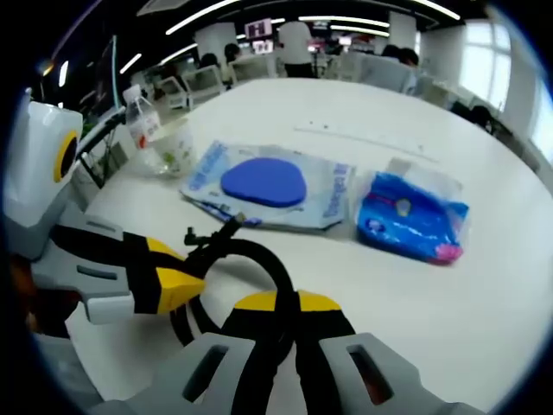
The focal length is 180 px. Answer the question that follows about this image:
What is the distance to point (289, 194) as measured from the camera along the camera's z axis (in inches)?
7.85

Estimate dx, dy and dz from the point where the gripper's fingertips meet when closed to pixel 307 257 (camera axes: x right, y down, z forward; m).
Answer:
(0.009, -0.012, 0.037)

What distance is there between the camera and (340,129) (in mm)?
320

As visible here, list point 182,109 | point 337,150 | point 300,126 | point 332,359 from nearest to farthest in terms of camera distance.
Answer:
point 332,359, point 337,150, point 300,126, point 182,109

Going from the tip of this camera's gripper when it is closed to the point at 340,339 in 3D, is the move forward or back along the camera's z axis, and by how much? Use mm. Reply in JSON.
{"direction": "back", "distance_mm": 70}

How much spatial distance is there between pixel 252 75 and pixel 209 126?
5.865ft

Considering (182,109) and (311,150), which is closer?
(311,150)

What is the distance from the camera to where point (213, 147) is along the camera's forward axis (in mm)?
256

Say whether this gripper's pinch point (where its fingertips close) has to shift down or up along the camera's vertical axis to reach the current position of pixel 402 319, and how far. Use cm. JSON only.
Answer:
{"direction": "down", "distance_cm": 3.9}

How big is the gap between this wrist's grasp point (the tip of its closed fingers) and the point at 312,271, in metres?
0.03

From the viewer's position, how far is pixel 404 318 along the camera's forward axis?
113 mm

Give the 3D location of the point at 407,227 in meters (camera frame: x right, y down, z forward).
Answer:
(0.125, 0.018, 0.157)

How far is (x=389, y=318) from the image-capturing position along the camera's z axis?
0.382ft

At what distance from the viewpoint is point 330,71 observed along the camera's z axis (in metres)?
2.33

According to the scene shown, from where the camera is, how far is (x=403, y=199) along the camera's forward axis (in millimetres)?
163

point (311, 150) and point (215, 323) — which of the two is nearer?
point (215, 323)

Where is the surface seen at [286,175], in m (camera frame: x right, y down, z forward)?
(0.002, -0.043, 0.220)

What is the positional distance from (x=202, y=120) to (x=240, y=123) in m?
0.15

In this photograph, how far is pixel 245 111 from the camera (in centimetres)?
43.4

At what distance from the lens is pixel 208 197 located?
0.21 m

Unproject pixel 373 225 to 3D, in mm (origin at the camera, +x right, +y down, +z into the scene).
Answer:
(86, 14, 162)

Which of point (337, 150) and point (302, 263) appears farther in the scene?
point (337, 150)

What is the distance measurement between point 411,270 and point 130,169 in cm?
56.8

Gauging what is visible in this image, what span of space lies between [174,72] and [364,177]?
2.84 meters

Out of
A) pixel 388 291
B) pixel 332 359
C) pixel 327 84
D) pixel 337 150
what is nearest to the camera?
pixel 332 359

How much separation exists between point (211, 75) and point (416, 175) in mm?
2217

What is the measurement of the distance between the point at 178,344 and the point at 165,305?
7.2 cm
